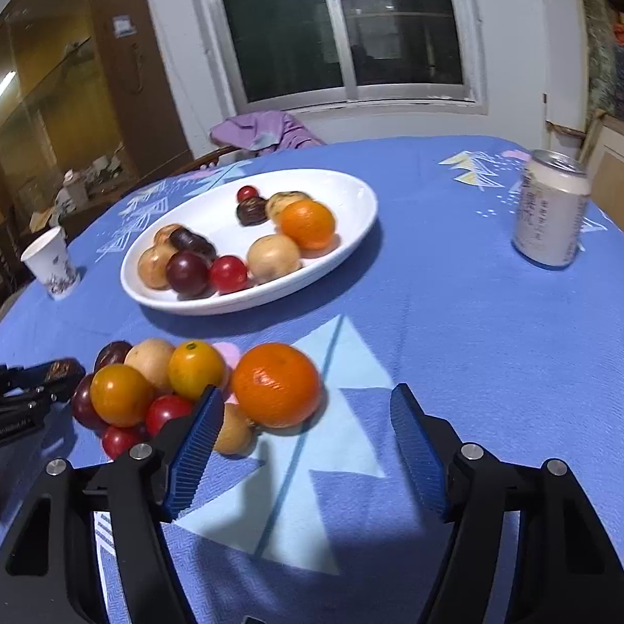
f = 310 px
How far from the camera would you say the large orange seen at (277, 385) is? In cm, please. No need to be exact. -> 14 cm
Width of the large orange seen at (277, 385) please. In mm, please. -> 43 mm
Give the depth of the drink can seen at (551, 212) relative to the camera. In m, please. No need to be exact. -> 0.18 m
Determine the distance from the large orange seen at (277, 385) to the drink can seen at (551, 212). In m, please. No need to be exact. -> 0.23 m
